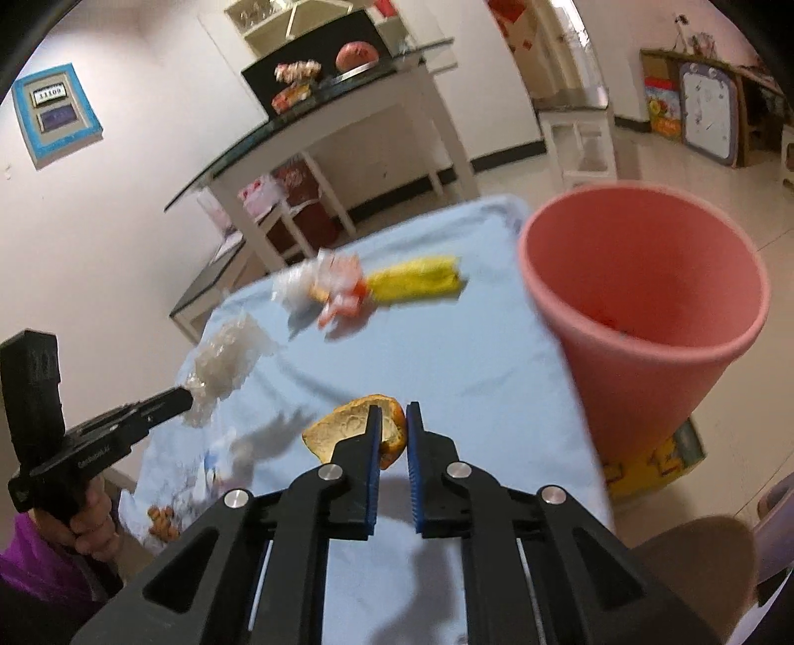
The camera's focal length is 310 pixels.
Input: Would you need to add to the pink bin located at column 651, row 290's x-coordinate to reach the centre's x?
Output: no
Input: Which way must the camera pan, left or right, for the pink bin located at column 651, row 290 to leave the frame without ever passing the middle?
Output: left
